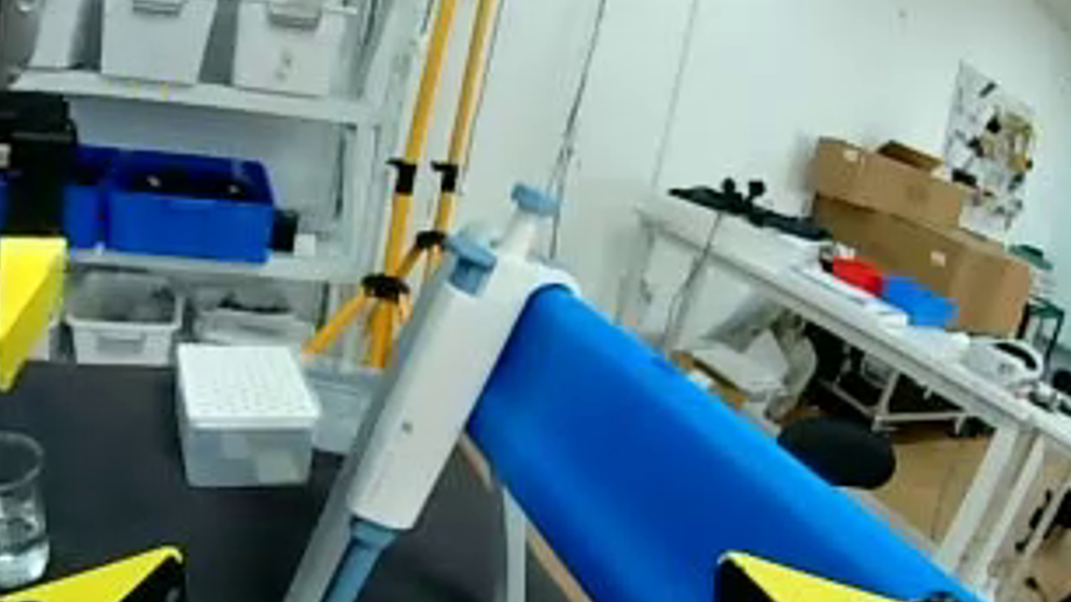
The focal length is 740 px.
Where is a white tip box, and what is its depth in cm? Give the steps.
Pixel: (246, 418)
Edges: (176, 414), (320, 414)
Apparent span = 320 - 176 = 144 px
Physical span ≈ 11.2 cm
Depth = focal length × physical span / apparent span = 740 × 11.2 / 144 = 57.6 cm
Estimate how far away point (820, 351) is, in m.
3.011
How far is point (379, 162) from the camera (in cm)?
185.4
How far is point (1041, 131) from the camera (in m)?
3.782
